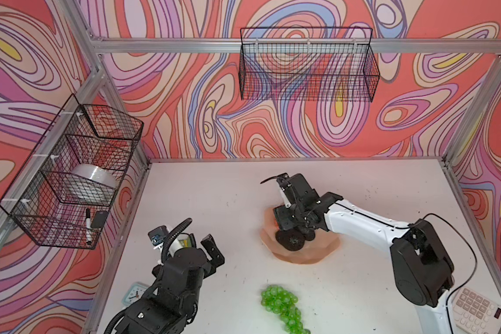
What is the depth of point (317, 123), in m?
1.165
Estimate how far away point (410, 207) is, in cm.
112.3
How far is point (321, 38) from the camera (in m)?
0.937
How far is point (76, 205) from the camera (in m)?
0.765
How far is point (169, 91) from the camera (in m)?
1.049
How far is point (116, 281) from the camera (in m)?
0.920
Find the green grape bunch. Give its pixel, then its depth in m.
(276, 299), 0.835 m
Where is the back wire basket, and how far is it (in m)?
(327, 64), 1.000 m
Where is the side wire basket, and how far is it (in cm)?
(66, 189), 72.5 cm
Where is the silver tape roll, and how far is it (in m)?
(85, 182), 0.708 m
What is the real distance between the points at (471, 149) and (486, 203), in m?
0.213
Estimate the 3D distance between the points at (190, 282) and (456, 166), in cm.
112.7
